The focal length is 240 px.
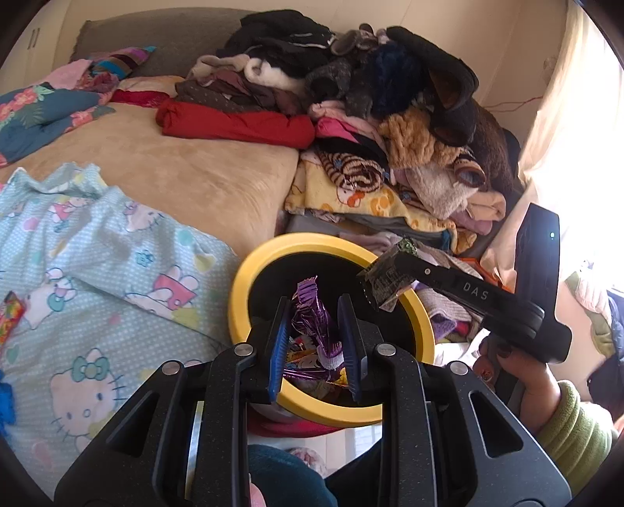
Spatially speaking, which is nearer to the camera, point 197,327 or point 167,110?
point 197,327

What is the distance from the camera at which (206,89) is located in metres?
0.59

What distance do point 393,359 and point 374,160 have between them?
2.551ft

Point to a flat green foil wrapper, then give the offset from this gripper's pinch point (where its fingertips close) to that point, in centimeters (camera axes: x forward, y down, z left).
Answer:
[384,279], offset (10.4, -0.3, -7.4)

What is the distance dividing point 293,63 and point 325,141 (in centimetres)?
32.4

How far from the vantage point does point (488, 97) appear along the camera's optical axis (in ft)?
3.57

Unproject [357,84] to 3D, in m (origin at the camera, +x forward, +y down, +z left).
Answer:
(0.660, -0.548, -0.153)

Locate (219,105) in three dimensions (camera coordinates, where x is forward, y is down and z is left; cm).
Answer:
(62.1, -45.3, 29.2)

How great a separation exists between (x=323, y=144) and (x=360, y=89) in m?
0.24

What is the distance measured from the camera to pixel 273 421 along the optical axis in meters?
0.36

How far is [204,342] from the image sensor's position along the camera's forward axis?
21.9 centimetres

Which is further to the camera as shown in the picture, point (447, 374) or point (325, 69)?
point (325, 69)

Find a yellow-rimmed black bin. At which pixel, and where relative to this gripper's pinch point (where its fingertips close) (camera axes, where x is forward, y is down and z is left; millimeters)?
(242,285), offset (117, 5, 74)

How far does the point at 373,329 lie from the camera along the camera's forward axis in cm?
9.2

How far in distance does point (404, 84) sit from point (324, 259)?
2.210 ft

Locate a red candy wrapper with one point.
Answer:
(10, 312)

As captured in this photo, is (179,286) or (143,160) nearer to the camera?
(179,286)

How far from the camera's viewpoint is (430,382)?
2.56 inches

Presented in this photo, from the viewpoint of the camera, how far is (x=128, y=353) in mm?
162

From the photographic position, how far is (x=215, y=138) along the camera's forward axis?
2.029 feet

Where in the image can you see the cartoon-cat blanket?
(98,254)

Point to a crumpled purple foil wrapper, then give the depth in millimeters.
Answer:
[312,312], 118 millimeters
